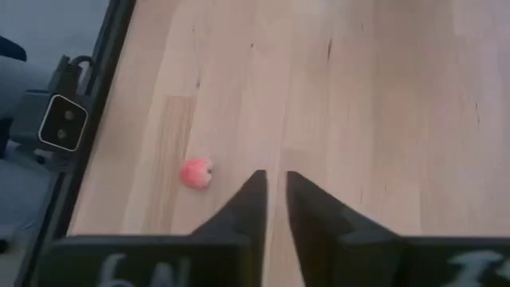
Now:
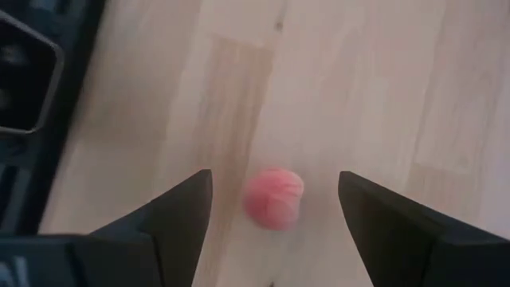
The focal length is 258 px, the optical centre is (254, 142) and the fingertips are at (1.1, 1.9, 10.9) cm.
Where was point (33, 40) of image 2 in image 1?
[76, 107]
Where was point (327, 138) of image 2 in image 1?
[228, 139]
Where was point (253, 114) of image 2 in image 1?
[187, 132]
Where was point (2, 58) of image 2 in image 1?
[64, 116]
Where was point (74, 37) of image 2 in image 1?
[92, 103]
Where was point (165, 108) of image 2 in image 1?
[140, 134]
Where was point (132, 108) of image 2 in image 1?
[123, 136]
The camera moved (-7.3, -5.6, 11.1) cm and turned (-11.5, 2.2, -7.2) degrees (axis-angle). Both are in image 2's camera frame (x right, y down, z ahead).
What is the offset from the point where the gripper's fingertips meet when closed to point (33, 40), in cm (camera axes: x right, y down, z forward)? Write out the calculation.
In image 1: (76, 107)
Lens distortion: small
With the camera's turn undone = (76, 107) rotated by (11.5, -2.2, 7.2) degrees = (59, 25)
Shift in x = 59 - 33 = 26 px
Pixels from centre = 59 - 254 = -195 px
Depth = (focal length * move right - pixels from centre * move ahead) / shift = (258 * (-7.3) - (-195) * 11.1) / 26 = (-1883.4 - (-2164.5)) / 26 = 281.1 / 26 = 10.8 cm
Right of the camera: about -9.4 cm
Down from the camera: about -4.3 cm
Offset = (right, down, depth) - fingertips = (-9.4, -4.3, 10.8) - (1.1, 1.9, 10.9) = (-10.5, -6.2, -0.1) cm
If I closed now, would that point be between the fingertips? no
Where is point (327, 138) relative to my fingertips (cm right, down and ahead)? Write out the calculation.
In image 1: (228, 139)
Lens distortion: small
With the camera's turn undone = (228, 139) rotated by (11.5, -2.2, 7.2) degrees = (221, 82)
Shift in x = 221 - 327 = -106 px
Pixels from centre = 221 - 254 = -33 px
Depth = (focal length * move right - pixels from centre * move ahead) / shift = (258 * (-7.3) - (-33) * 11.1) / (-106) = (-1883.4 - (-366.3)) / (-106) = -1517.1 / (-106) = 14.3 cm
Right of the camera = (x - centre x) * depth / focal length = (327 - 254) * 14.3 / 258 = 4.0 cm
Down from the camera = (y - centre y) * depth / focal length = (138 - 142) * 14.3 / 258 = -0.2 cm
Offset = (right, down, depth) - fingertips = (4.0, -0.2, 14.3) - (1.1, 1.9, 10.9) = (2.9, -2.1, 3.4) cm
If I closed now, would that point be between the fingertips? no
